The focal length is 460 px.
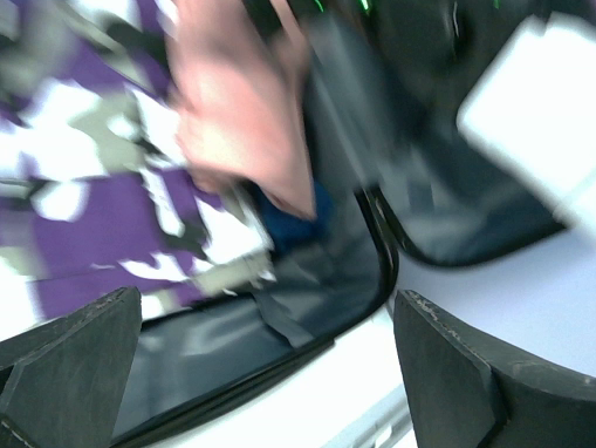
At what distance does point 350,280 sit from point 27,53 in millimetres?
354

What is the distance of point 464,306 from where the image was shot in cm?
58.9

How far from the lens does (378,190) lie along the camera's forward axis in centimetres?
50.6

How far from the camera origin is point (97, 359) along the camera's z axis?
112 millimetres

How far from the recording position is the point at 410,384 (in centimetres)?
12.8

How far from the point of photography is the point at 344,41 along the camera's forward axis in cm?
54.4

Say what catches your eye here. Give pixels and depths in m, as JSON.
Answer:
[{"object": "purple-and-white patterned cloth", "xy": [101, 203], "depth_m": 0.346}]

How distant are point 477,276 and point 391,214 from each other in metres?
0.151

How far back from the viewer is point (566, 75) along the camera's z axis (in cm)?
21.0

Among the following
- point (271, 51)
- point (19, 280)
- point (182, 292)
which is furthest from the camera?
point (271, 51)

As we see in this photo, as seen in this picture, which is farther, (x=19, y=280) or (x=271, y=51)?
(x=271, y=51)

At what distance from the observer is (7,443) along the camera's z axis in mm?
75

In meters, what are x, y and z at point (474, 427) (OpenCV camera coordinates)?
(0.033, 0.038, 0.085)

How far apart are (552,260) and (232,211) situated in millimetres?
348

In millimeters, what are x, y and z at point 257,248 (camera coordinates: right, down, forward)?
(-37, 22, 417)

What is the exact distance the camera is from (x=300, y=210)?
44.7cm

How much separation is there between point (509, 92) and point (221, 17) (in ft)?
1.026

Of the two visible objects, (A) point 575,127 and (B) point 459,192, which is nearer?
(A) point 575,127
